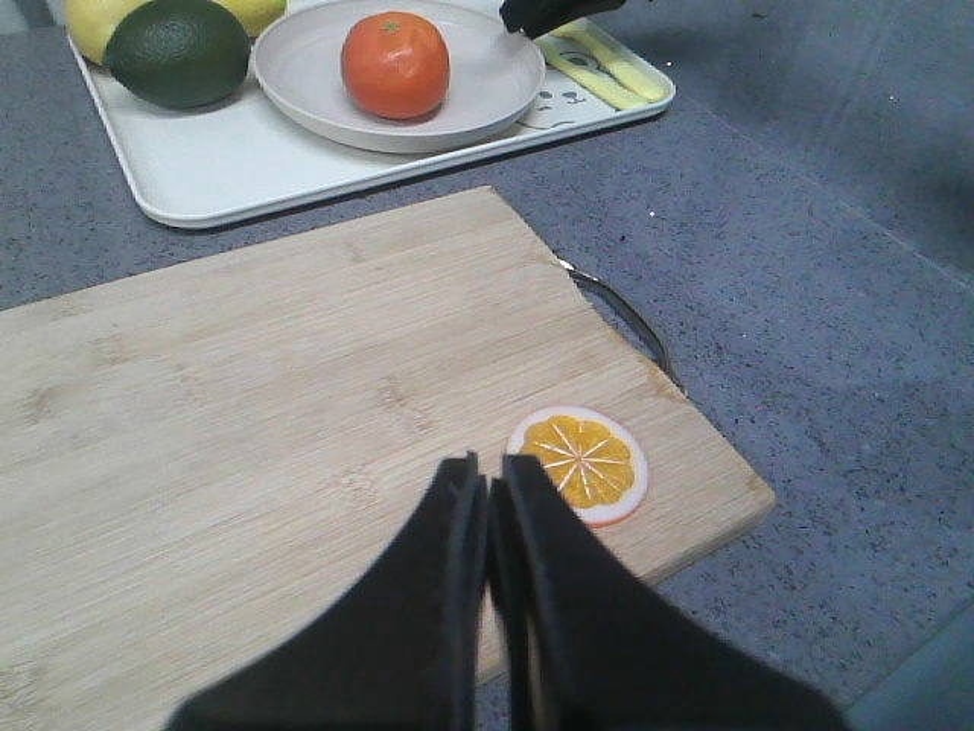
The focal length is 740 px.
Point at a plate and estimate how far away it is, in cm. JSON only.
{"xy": [495, 64], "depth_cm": 56.8}
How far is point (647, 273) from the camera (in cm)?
42.5
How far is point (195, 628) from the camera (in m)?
0.25
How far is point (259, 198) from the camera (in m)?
0.44
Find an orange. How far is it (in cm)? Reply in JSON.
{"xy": [393, 52], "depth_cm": 46.4}
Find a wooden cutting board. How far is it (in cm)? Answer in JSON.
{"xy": [229, 425], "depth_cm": 31.1}
